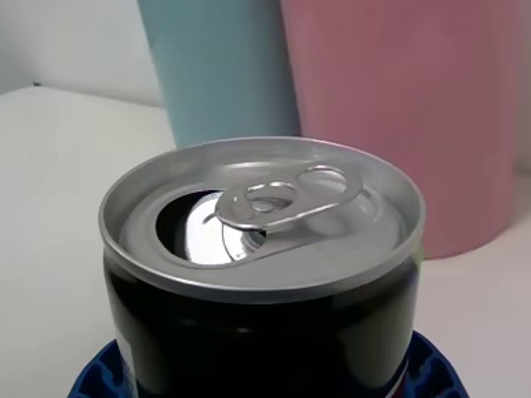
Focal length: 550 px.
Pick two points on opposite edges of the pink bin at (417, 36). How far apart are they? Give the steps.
Real span ≈ 13.8 cm
Edge pixels: (299, 97), (518, 61)
Span in pixels = √((518 − 299)² + (97 − 61)²) = 222 px
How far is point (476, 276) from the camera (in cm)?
34.1
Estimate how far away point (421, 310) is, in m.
0.323
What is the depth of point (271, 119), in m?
0.444
